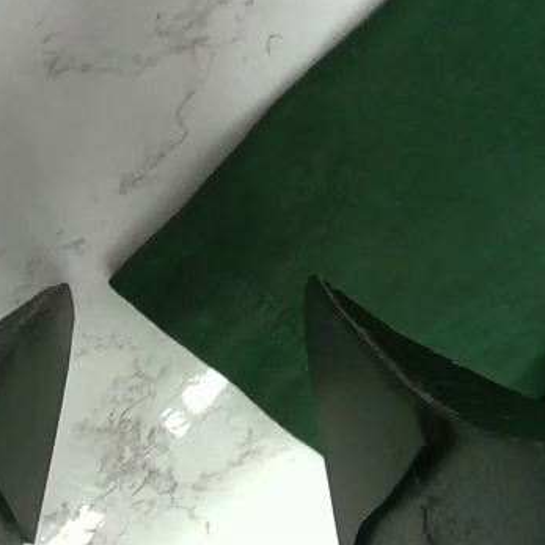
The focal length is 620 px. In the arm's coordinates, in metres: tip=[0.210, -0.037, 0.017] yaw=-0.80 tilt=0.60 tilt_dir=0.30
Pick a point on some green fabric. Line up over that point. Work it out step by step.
Green fabric: pixel (470, 160)
Going straight down, the gripper lands at: (174, 284)
Offset right in the picture ≈ 0.083 m
Offset up in the picture ≈ 0.027 m
Picture right, in the arm's axes = (cos(yaw), sin(yaw)) = (cos(-0.80), sin(-0.80)) = (0.697, -0.717)
Picture up, in the arm's axes = (-sin(yaw), cos(yaw)) = (0.717, 0.697)
Move = offset right × picture right + offset up × picture up = 0.083 × (0.697, -0.717) + 0.027 × (0.717, 0.697) = (0.077, -0.041) m
Target = tip + move = (0.210, -0.037) + (0.077, -0.041) = (0.287, -0.078) m
Length of the move = √(0.077² + (-0.041)²) = 0.087 m
Already lined up (within 0.02 m)? 0.087 ≥ 0.02, so no
